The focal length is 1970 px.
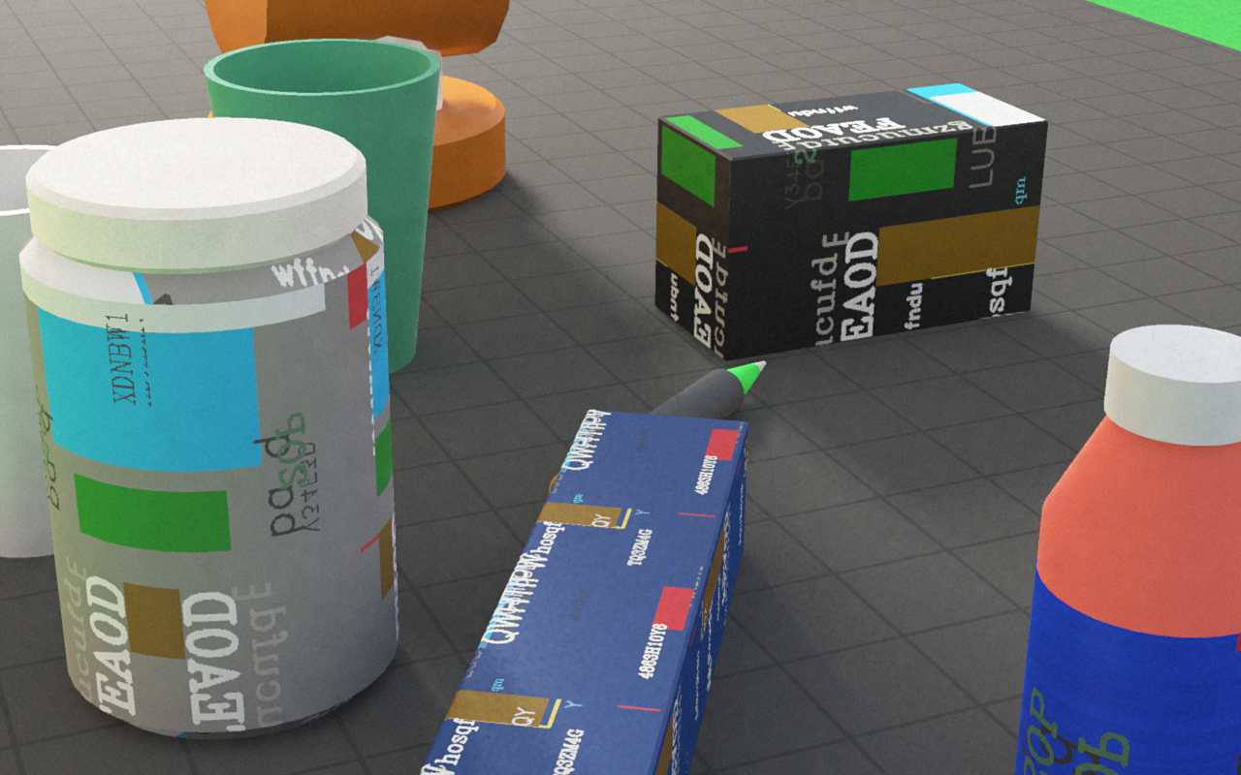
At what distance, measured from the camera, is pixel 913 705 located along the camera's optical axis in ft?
1.607

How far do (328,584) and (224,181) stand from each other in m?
0.098

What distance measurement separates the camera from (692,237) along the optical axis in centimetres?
70.5

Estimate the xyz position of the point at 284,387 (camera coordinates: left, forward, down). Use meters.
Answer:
(0.075, 0.438, 0.000)

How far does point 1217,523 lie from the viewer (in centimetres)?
37.5

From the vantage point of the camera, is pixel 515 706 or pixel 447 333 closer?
pixel 515 706

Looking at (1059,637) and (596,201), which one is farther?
(596,201)

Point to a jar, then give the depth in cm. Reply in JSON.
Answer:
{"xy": [214, 421], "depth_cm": 43.5}

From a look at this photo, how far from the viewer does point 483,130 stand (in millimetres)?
855

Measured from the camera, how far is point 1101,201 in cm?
87.3

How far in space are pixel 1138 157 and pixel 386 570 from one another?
0.566m

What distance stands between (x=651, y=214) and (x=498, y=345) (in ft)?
0.535

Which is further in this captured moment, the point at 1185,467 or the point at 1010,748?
the point at 1010,748

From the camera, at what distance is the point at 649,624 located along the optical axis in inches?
17.49

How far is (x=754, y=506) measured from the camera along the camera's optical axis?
591 mm

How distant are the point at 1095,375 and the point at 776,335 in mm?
112

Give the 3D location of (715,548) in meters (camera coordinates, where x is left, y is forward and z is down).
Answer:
(-0.023, 0.485, 0.040)

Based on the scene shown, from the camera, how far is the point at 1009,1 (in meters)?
1.259
